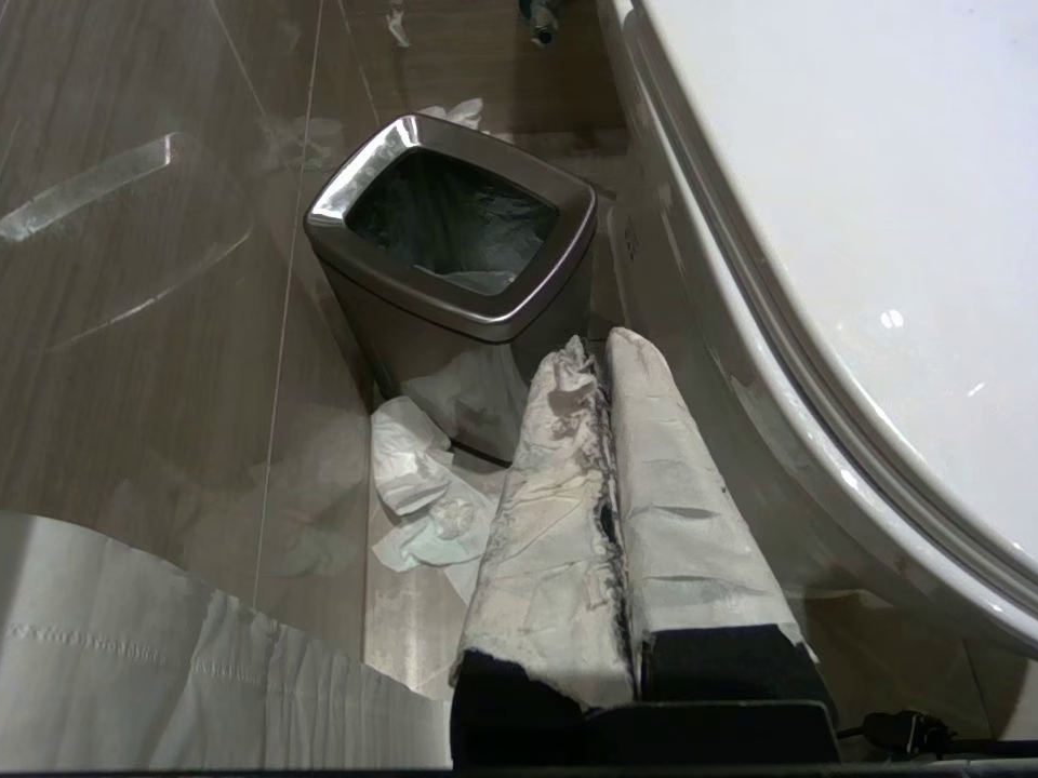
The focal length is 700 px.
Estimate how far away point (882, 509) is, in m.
0.310
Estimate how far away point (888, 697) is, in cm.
61.5
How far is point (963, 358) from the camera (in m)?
0.319
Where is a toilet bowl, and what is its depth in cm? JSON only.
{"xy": [916, 244], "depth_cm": 34.4}
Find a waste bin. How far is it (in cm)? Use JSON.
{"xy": [450, 223], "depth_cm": 66.7}
